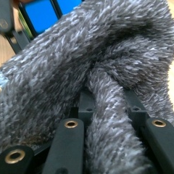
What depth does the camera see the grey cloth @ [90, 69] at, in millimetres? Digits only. 90
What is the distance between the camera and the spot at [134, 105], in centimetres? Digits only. 8.0
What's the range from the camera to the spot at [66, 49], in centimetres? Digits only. 7.4
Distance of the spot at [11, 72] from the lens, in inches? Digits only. 3.0
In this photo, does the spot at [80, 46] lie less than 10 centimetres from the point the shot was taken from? Yes
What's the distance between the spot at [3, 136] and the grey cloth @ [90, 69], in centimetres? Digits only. 5.7
